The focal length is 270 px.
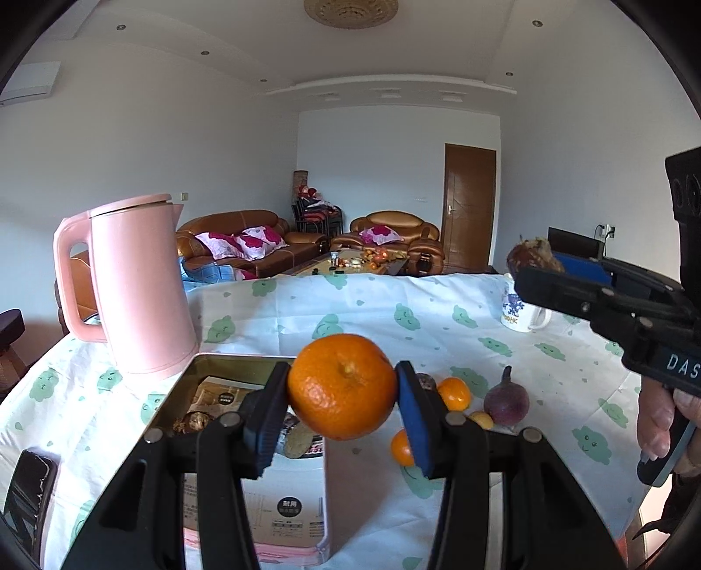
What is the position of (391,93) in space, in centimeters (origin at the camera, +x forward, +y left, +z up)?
(317.2, -74.4, 318.2)

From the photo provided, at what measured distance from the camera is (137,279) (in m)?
0.241

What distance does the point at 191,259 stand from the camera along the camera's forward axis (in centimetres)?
214.3

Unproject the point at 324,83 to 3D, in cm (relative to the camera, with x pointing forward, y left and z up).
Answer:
(296.4, 26.6, 314.8)

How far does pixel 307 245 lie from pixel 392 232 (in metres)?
1.168

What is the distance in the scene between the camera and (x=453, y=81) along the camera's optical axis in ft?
8.142

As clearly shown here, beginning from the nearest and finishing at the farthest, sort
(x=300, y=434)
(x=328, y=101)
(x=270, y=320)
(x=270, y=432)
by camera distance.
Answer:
1. (x=270, y=432)
2. (x=300, y=434)
3. (x=270, y=320)
4. (x=328, y=101)

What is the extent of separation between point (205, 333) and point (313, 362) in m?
0.364

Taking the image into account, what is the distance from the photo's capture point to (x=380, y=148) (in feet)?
12.956

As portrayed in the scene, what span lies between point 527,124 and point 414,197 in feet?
7.363

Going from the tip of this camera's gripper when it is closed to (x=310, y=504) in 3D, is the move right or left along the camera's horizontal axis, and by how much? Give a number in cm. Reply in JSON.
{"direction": "left", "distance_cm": 2.4}

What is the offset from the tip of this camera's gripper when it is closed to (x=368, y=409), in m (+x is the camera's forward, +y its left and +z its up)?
(-0.038, -0.009, -0.005)

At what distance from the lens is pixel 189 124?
6.983 ft

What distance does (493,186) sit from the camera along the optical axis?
142.54 inches

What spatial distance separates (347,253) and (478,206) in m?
2.760

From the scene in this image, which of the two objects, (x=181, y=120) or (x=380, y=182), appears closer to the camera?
(x=181, y=120)

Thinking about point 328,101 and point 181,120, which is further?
point 328,101

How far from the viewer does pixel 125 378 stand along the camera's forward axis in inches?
10.40

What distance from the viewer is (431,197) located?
3.988 metres

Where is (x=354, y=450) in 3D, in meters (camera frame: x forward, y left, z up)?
(0.214, -0.010, -0.136)

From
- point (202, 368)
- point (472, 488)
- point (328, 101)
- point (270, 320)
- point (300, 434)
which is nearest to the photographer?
point (472, 488)

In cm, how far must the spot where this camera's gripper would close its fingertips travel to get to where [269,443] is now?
6.1

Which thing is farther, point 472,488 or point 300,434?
point 300,434

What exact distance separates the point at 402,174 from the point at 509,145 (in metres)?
1.861

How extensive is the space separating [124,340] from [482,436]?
364mm

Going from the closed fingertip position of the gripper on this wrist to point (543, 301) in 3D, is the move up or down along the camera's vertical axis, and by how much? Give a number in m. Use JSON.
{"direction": "up", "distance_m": 0.034}

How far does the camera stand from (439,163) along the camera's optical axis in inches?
148.08
